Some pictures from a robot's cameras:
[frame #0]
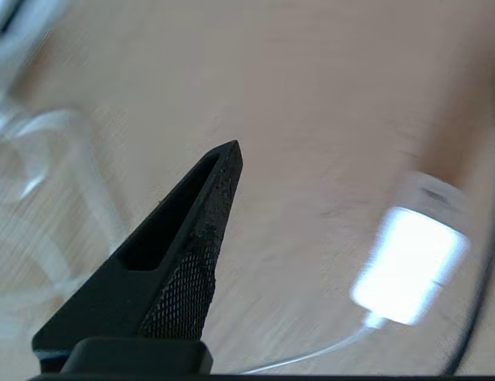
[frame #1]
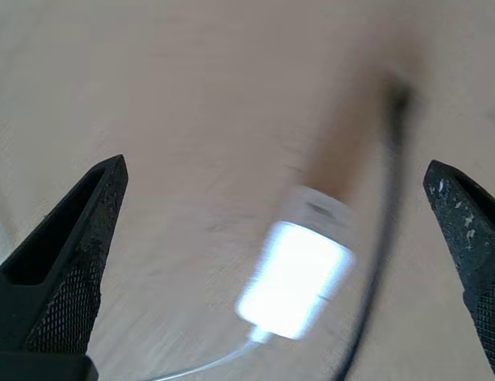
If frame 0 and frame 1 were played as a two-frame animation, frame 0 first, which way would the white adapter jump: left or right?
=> left
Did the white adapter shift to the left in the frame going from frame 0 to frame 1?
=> yes
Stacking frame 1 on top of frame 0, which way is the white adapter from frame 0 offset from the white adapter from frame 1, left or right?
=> right
